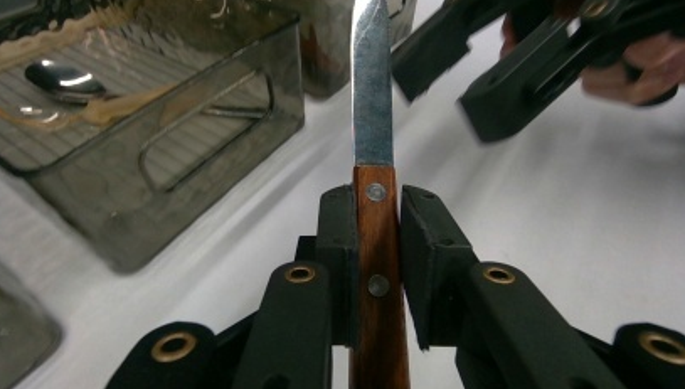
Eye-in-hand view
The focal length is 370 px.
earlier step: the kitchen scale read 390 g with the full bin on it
(1) Which of the wooden handle seen at 377,270 and the point at 276,22 is at the greater distance from the camera?
Solution: the point at 276,22
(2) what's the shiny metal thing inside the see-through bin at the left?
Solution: a spoon
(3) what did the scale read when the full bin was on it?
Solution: 390 g
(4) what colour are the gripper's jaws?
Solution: black
(5) Between the point at 382,297 and the point at 138,69, what's closest to the camera?
Solution: the point at 382,297
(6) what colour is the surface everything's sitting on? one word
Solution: white
